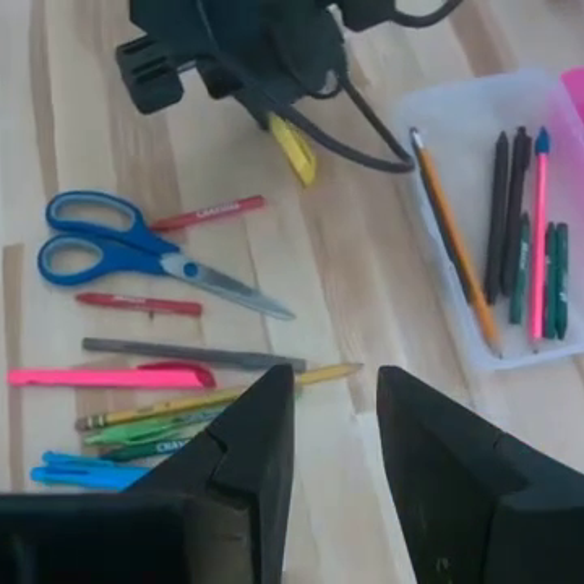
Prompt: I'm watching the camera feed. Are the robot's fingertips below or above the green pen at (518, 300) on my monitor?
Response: Below.

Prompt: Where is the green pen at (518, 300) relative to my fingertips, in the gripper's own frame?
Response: 15.1 cm to the right, 7.7 cm down, 24.8 cm forward.

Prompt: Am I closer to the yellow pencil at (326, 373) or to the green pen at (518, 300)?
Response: The yellow pencil.

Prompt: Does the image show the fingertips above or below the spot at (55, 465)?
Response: Above.

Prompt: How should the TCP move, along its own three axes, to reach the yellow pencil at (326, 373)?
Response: 1.6 cm to the right, 11.7 cm down, 21.7 cm forward.

